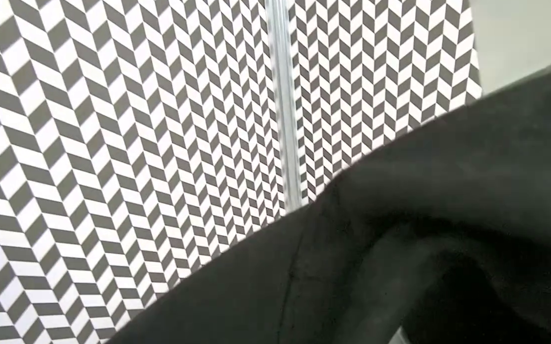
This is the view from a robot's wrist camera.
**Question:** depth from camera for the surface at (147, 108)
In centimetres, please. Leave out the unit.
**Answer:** 55.3

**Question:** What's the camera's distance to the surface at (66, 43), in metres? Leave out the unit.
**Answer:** 0.470

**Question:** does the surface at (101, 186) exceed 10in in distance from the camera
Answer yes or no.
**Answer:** Yes

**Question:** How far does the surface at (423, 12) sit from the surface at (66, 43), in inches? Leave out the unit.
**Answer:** 20.1

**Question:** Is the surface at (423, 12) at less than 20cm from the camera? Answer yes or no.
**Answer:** No

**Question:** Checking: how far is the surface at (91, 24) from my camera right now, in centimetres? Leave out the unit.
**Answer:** 48.7

